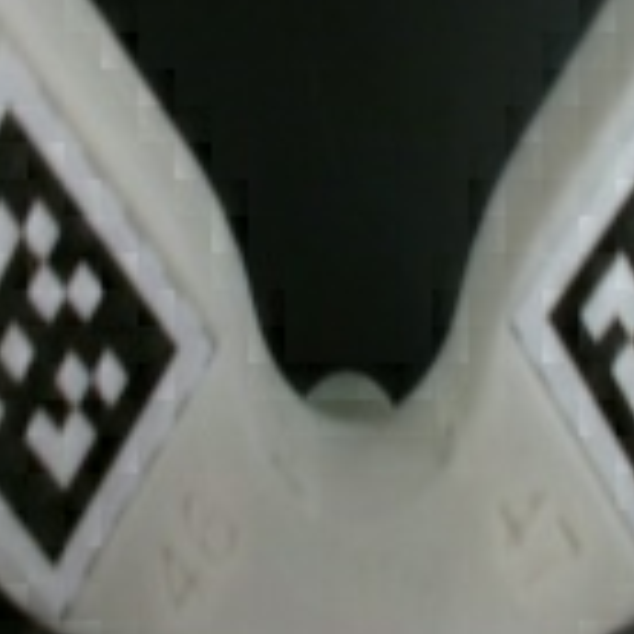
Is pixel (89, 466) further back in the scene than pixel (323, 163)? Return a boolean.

false

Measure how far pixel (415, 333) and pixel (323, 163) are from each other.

roughly 2.3 centimetres

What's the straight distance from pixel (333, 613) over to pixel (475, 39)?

roughly 7.4 centimetres

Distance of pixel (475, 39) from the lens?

roughly 12.9 centimetres

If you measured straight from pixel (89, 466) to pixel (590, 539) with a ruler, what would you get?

roughly 5.2 centimetres

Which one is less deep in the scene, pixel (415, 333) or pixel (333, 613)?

pixel (333, 613)

